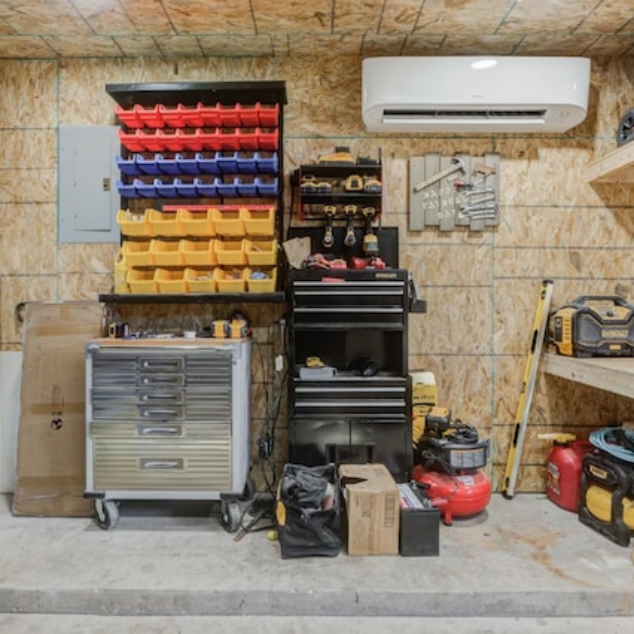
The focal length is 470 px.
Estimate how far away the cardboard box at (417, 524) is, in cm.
232.0
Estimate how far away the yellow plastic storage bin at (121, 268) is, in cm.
292.6
